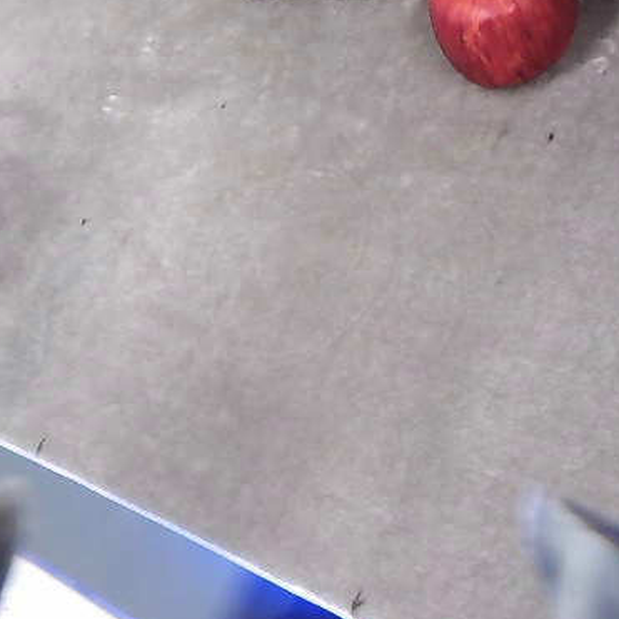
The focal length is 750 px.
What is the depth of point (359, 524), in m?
0.34
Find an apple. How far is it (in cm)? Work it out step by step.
Position in the image: (503, 17)
Edge pixels: (432, 25), (574, 25)
Size in pixels = 574 - 432 = 142 px
Physical size ≈ 6.8 cm
Distance from the camera = focal length × physical size / size in pixels = 750 × 6.8 / 142 = 35.9 cm
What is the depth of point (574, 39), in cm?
39.6
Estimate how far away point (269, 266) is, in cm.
42.4
